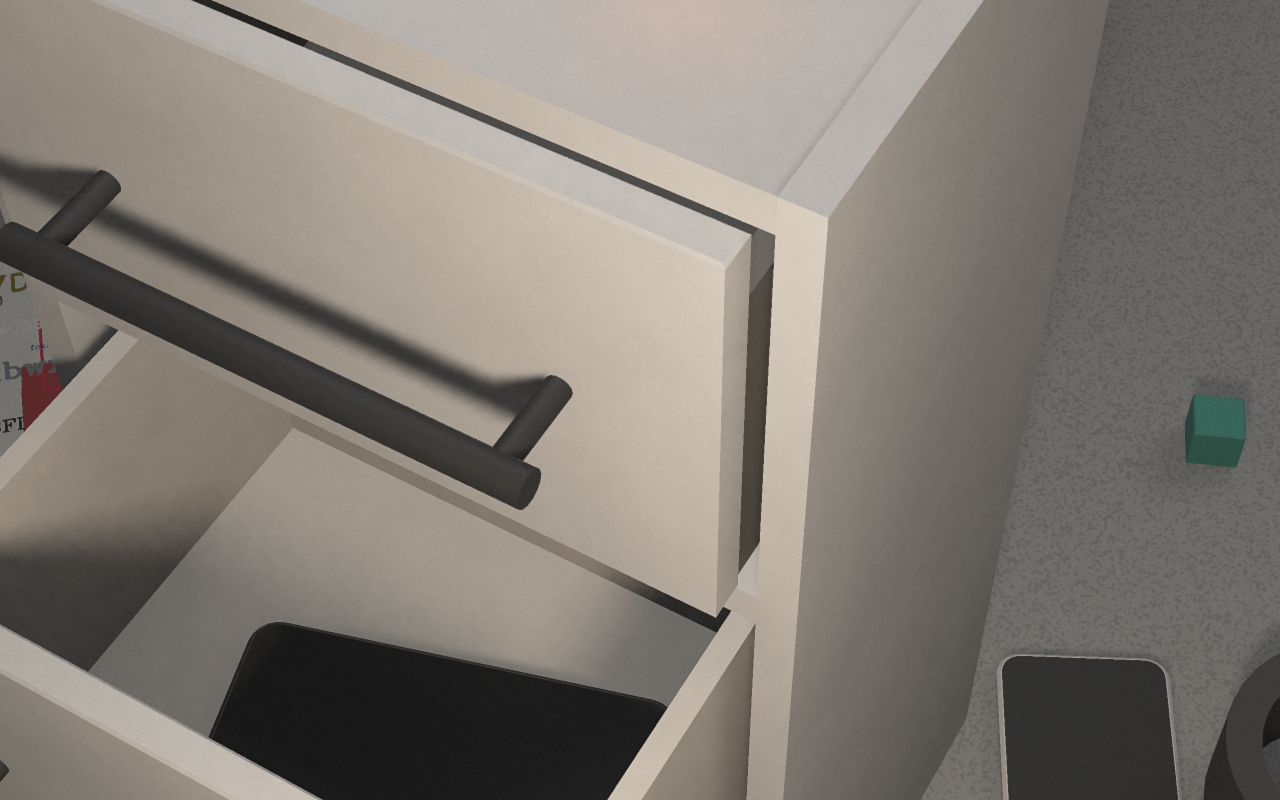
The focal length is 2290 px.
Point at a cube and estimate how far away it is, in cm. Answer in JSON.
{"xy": [1215, 431], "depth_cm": 102.1}
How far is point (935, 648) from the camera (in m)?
0.820
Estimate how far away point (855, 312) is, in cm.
53.4
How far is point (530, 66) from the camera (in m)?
0.513
